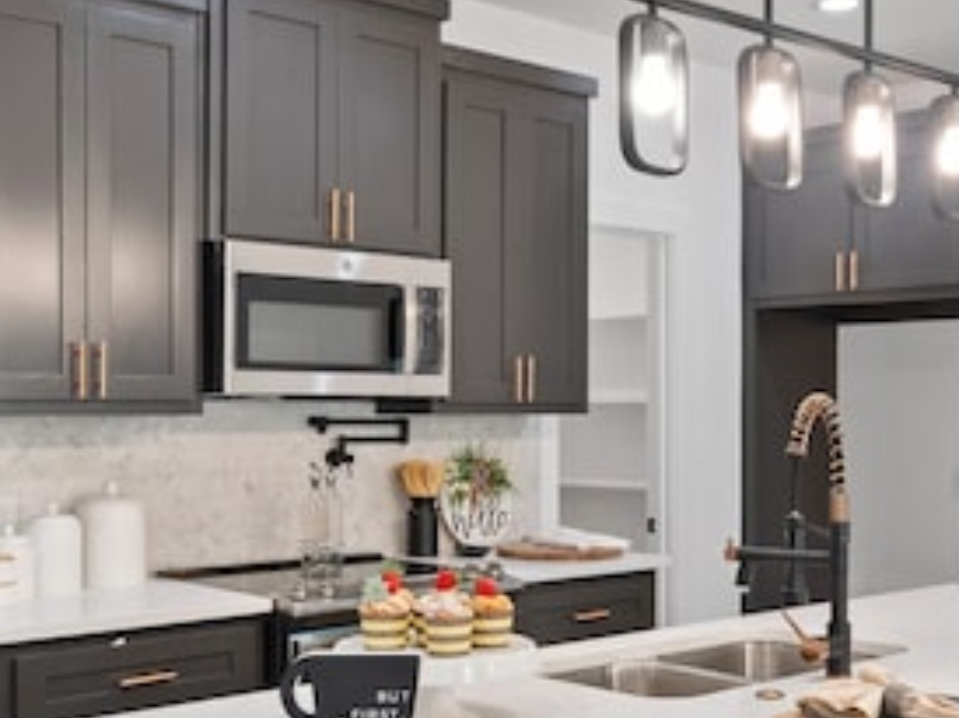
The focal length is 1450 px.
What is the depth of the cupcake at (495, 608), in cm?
222.7
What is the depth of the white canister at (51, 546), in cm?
366.4
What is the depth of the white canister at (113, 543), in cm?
380.9
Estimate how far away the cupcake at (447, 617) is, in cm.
217.0
